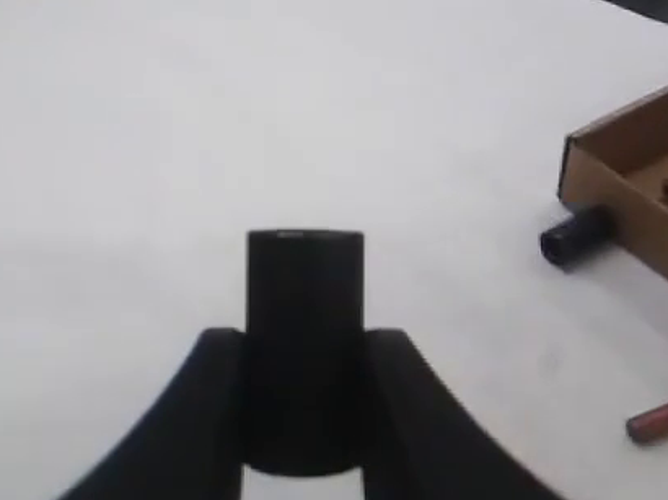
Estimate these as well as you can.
The nearer to the camera, of the spot at (x=426, y=437) and the spot at (x=636, y=300), is the spot at (x=426, y=437).
The spot at (x=333, y=192) has a depth from the camera of 43 cm.
Of the spot at (x=28, y=401) and the spot at (x=646, y=147), the camera is farther from the spot at (x=646, y=147).
The picture puts the spot at (x=487, y=421) at a depth of 33 cm.
